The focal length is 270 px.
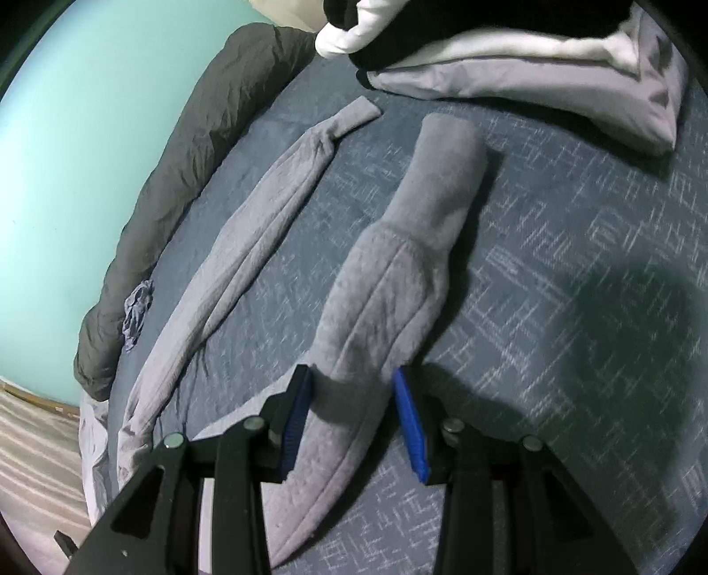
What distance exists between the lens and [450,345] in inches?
4.81

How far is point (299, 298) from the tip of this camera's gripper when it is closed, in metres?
0.108

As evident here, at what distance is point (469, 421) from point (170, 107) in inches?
47.76

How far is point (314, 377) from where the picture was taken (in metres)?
0.120

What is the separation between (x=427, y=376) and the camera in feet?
0.405

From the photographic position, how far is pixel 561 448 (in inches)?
2.81

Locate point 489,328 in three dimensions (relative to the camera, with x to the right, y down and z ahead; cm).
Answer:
(6.0, 1.0, 11.2)

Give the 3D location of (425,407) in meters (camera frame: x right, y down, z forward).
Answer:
(0.025, 0.035, 0.088)

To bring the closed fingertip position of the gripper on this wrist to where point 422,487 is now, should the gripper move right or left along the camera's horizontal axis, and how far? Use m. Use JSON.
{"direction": "right", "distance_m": 0.030}

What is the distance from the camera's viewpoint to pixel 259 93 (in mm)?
580

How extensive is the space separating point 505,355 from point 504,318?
0.054 feet

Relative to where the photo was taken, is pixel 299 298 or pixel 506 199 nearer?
pixel 506 199

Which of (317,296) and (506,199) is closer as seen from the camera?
(506,199)

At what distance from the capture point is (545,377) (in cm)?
8.6

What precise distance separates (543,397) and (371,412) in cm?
7.6

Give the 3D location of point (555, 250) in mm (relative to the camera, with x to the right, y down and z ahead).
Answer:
(91, -25, 97)

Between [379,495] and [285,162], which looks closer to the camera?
[379,495]

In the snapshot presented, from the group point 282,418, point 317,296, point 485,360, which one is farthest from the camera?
point 317,296

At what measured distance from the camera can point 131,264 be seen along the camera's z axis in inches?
28.45

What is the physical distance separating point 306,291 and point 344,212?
0.071 metres

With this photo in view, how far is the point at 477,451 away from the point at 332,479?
0.264 feet

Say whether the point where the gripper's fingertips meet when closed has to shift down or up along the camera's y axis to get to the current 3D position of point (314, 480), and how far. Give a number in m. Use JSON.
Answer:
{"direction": "down", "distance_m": 0.050}

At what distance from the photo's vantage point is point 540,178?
108mm

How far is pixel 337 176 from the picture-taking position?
9.56 inches

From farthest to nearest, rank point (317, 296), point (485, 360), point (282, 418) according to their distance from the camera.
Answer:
point (317, 296) > point (485, 360) > point (282, 418)

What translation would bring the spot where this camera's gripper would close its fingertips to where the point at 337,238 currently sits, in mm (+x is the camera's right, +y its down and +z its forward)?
(-13, -89, 80)

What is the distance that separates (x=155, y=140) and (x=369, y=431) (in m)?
1.175
